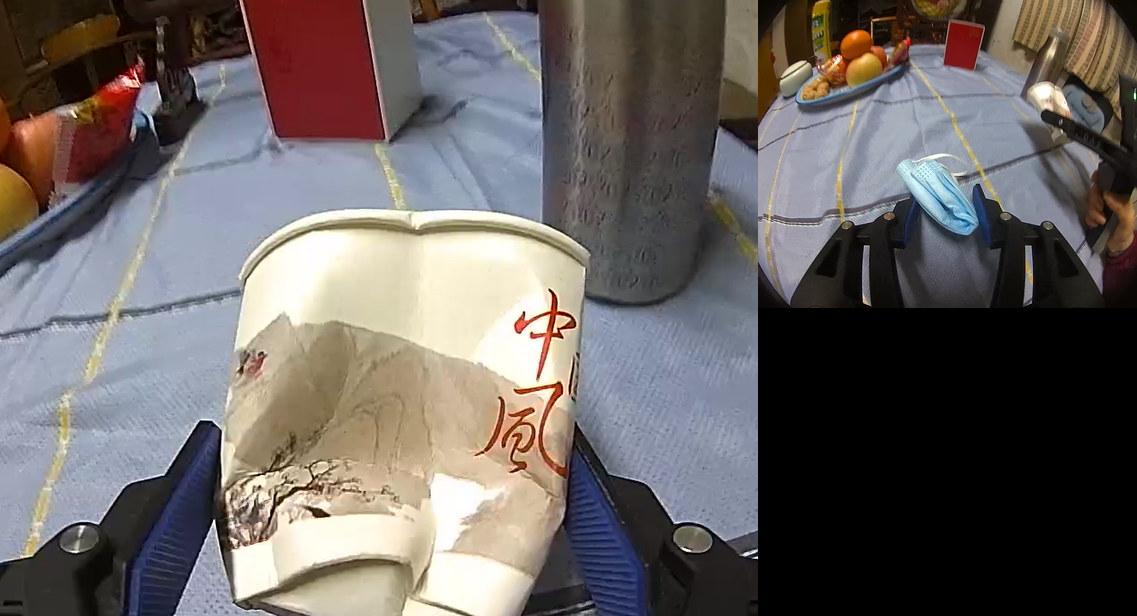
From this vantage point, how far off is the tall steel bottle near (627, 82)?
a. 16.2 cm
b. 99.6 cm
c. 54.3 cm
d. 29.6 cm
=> a.
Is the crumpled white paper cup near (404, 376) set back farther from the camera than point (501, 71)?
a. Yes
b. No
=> b.
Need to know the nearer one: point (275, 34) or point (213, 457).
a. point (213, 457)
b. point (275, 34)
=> a.
